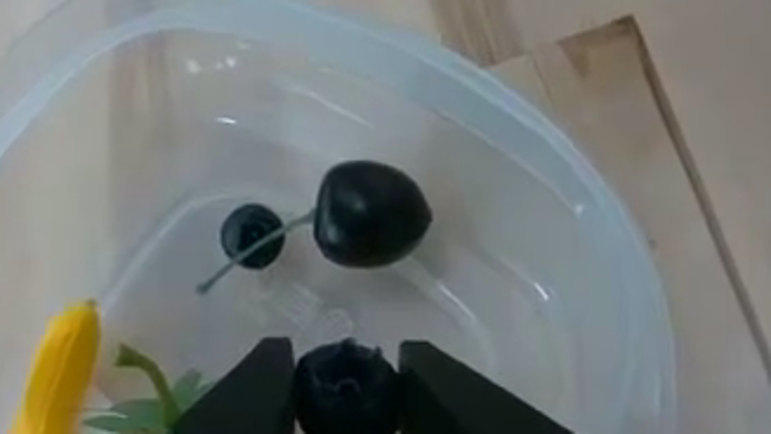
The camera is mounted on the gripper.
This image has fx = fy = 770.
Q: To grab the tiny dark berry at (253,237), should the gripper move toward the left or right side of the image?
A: Left
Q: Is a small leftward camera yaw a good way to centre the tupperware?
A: Yes
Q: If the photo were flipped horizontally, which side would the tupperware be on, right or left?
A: Right
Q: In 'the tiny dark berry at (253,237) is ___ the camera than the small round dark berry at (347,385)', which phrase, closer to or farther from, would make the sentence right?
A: Farther from
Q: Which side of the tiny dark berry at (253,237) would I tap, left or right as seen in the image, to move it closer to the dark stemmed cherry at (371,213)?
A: Left
